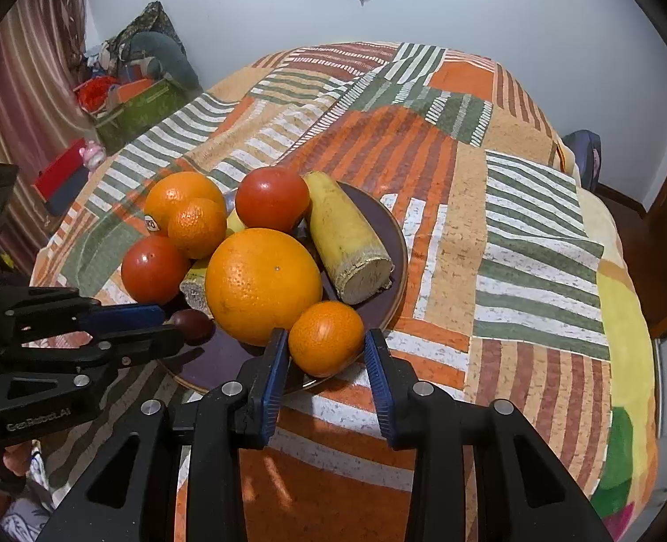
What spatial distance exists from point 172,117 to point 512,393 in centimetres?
53.1

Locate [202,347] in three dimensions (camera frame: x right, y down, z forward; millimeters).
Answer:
(-81, 47, 151)

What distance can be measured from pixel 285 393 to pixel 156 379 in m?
0.094

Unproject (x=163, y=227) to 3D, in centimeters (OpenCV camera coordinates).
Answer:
(-11.5, -2.9, 15.8)

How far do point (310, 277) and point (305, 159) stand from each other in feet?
0.579

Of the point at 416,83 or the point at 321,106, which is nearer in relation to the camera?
the point at 321,106

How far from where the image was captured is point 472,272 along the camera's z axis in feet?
0.574

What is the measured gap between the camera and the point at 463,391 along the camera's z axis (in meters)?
0.127

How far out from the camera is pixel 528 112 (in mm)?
330

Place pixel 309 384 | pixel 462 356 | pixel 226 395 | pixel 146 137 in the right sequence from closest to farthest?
1. pixel 226 395
2. pixel 309 384
3. pixel 462 356
4. pixel 146 137

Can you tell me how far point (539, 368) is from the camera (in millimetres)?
124

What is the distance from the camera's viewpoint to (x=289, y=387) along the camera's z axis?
0.120 m

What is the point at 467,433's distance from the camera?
0.062 meters

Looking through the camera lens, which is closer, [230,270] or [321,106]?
[230,270]

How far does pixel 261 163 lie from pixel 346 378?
0.240 m

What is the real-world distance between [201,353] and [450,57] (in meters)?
0.673

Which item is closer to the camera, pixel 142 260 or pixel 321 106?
pixel 142 260

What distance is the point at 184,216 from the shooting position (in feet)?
0.454

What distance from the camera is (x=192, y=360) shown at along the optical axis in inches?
5.53

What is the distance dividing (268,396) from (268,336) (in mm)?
50

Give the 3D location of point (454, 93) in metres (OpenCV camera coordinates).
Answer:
(0.191, -0.276, 0.331)

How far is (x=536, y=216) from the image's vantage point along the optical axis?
195mm

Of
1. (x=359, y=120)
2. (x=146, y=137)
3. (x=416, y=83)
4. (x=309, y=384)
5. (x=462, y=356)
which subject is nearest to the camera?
(x=309, y=384)
